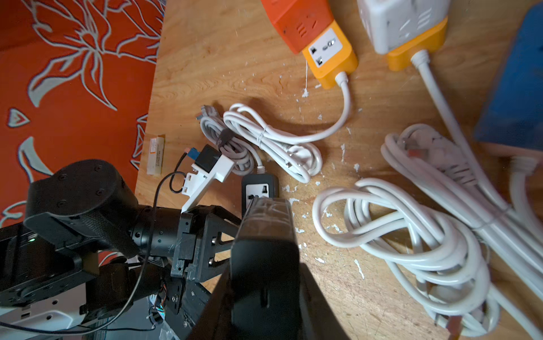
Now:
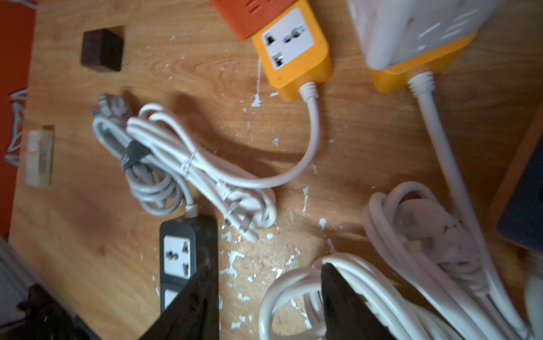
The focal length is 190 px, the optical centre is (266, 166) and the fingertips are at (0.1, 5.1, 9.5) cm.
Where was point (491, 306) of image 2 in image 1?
[478, 193]
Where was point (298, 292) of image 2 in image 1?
[338, 197]
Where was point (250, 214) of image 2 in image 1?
[304, 160]
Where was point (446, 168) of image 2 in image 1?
[441, 109]
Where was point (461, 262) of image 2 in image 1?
[453, 166]
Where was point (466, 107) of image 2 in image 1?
[458, 69]
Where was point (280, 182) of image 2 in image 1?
[323, 136]
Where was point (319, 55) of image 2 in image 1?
[346, 53]
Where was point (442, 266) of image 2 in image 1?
[438, 168]
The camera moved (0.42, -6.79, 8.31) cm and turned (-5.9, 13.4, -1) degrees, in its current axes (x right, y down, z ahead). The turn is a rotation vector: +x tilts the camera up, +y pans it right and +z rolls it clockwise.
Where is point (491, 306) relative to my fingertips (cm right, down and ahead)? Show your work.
Same point in image 1: (478, 193)
Lens distortion: small
Without the rotation = (478, 193) rotated by (5.9, -13.4, 1) degrees = (396, 173)
Shift in y = 173 - 306 = -133 px
Pixels from centre = 173 - 166 = 7 px
Depth = (focal length * move down - pixels from centre * move ahead) / shift = (190 * (-6.79) - 7 * 8.31) / (-133) = (-1290.1 - 58.17) / (-133) = -1348.27 / (-133) = 10.1 cm
Right of the camera ~ 12.0 cm
Down from the camera ~ 6.9 cm
Offset = (right, down, depth) - fingertips = (12.0, 6.9, 10.1) - (0.1, 5.1, 9.5) = (11.9, 1.8, 0.6) cm
Between the fingers? no
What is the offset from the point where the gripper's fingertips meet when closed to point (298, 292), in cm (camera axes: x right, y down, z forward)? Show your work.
Same point in image 1: (338, 197)
Lens distortion: small
Without the rotation = (338, 197) rotated by (5.9, -13.4, 1) degrees = (290, 177)
Shift in y = 177 - 292 = -115 px
Pixels from centre = 177 - 166 = 11 px
Depth = (focal length * move down - pixels from centre * move ahead) / shift = (190 * (-6.79) - 11 * 8.31) / (-115) = (-1290.1 - 91.41) / (-115) = -1381.51 / (-115) = 12.0 cm
Right of the camera ~ 2.0 cm
Down from the camera ~ 7.4 cm
Offset = (right, down, depth) - fingertips = (2.0, 7.4, 12.0) - (0.1, 5.1, 9.5) = (1.9, 2.3, 2.5) cm
Between the fingers? no
